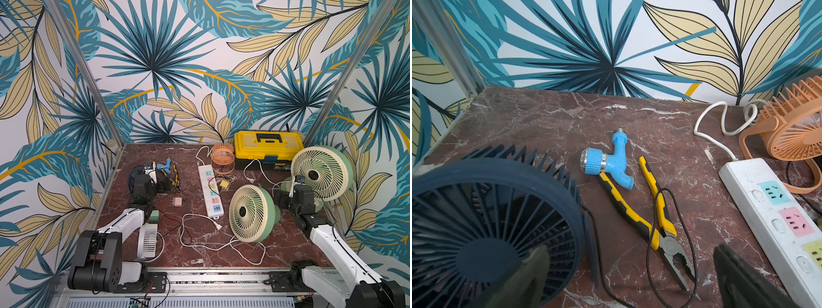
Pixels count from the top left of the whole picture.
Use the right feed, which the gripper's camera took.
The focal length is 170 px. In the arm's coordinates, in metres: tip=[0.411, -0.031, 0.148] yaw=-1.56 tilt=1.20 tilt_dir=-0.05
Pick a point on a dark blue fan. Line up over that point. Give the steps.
Dark blue fan: pixel (478, 226)
Spot straight below the gripper: (612, 285)
Error right in the image ~ -0.101 m
Error up in the image ~ 0.018 m
Image right, in the arm's axes = (cos(yaw), sin(yaw)) = (cos(-1.56), sin(-1.56)) = (0.011, -1.000)
Image up, in the arm's axes = (-sin(yaw), cos(yaw)) = (1.000, 0.011)
Move = error right * image right + error up * image up = -0.101 * (0.011, -1.000) + 0.018 * (1.000, 0.011) = (0.017, 0.101) m
Goal = tip + move = (0.411, -0.031) + (0.017, 0.101) = (0.428, 0.070) m
Length of the move = sqrt(0.017**2 + 0.101**2) = 0.102 m
Lined up before moving (within 0.02 m)? 0.102 >= 0.02, so no
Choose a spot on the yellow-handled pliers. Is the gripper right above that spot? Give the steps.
Yellow-handled pliers: pixel (663, 217)
Spot straight below the gripper: (612, 285)
Error right in the image ~ 0.062 m
Error up in the image ~ 0.067 m
Image right, in the arm's axes = (cos(yaw), sin(yaw)) = (cos(-1.56), sin(-1.56)) = (0.011, -1.000)
Image up, in the arm's axes = (-sin(yaw), cos(yaw)) = (1.000, 0.011)
Move = error right * image right + error up * image up = 0.062 * (0.011, -1.000) + 0.067 * (1.000, 0.011) = (0.068, -0.061) m
Goal = tip + move = (0.411, -0.031) + (0.068, -0.061) = (0.479, -0.092) m
Length of the move = sqrt(0.068**2 + (-0.061)**2) = 0.091 m
Lined up (within 0.02 m)? 0.091 >= 0.02, so no
